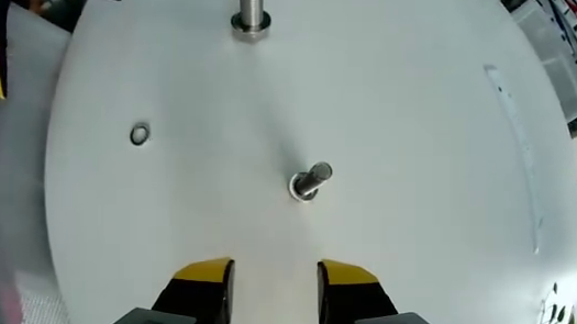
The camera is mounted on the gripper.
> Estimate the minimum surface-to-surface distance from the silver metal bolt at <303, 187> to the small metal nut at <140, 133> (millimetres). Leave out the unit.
112
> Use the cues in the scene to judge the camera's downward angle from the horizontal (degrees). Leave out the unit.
74
